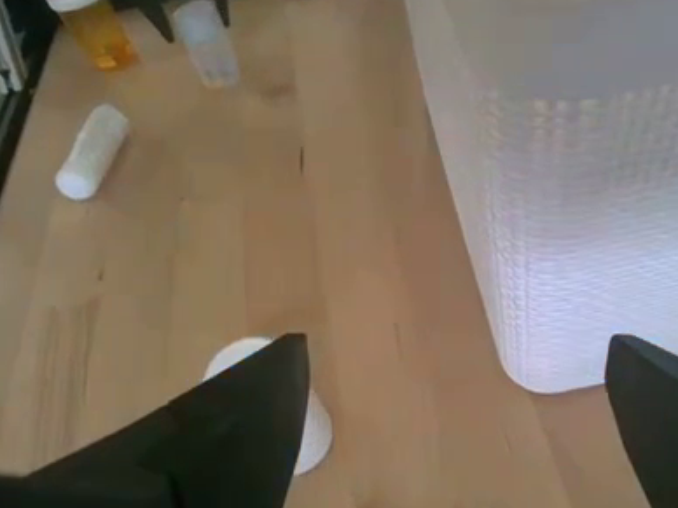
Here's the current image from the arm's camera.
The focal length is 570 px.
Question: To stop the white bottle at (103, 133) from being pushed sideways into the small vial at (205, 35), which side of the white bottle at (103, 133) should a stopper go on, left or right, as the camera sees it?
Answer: right

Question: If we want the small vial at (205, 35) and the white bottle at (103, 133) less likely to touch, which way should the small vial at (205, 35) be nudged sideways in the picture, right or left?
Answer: right

